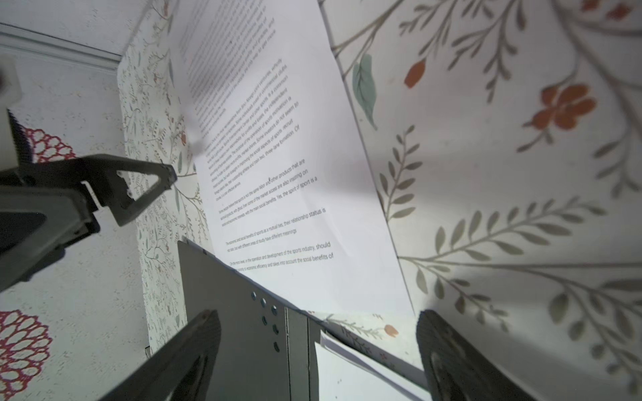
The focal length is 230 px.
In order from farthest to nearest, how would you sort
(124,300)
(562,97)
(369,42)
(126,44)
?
(124,300), (126,44), (369,42), (562,97)

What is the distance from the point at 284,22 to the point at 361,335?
181 mm

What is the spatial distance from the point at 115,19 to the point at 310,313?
0.595 m

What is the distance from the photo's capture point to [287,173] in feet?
0.504

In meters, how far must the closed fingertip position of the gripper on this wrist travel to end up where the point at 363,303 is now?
0.038

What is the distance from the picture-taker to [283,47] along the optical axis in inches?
5.63

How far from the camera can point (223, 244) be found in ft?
0.757

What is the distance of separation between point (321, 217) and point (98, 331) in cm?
79.2

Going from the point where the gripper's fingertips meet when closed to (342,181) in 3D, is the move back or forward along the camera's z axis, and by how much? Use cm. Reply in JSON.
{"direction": "forward", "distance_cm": 2.9}

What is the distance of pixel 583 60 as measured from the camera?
0.064 meters

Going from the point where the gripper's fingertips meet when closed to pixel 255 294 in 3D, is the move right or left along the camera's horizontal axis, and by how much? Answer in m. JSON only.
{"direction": "left", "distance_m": 0.054}

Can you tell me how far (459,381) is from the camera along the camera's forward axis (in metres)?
0.069

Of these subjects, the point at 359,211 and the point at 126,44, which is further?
the point at 126,44

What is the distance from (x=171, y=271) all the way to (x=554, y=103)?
47.1cm

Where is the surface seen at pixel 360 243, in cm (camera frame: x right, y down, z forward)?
(2.2, 2.4, 12.0)

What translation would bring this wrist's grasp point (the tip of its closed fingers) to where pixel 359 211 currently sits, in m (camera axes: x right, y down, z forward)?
(0.022, -0.043, 0.024)

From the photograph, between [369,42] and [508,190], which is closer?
[508,190]

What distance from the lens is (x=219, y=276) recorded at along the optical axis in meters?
0.240

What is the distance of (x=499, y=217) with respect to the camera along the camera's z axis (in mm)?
80

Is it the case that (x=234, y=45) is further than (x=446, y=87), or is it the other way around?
(x=234, y=45)

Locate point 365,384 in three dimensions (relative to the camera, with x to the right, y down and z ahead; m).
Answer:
(0.025, 0.097, 0.122)

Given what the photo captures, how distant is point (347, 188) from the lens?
12.2 cm

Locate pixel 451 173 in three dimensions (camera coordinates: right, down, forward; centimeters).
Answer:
(5.2, -0.8, 8.9)

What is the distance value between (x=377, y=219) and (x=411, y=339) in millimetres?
55

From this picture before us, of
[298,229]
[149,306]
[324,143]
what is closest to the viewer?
[324,143]

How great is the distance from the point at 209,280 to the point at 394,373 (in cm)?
22.2

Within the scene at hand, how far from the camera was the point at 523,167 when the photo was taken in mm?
75
